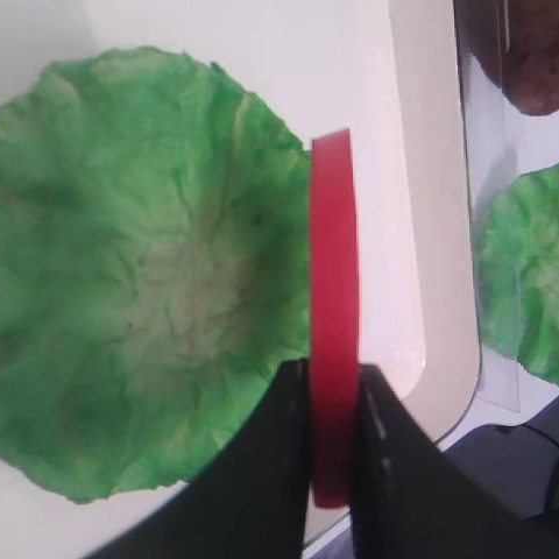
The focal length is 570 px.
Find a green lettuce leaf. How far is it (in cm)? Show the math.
Position in the image: (132, 198)
Endpoints: (131, 50), (131, 489)
Span in pixels = 489 - 50 = 439 px
Actual span ≈ 11.9 cm
Depth = focal length × actual span / span in pixels = 570 × 11.9 / 439 = 15.5 cm
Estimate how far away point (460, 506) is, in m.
0.069
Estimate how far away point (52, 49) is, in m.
0.149
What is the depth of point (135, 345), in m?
0.157
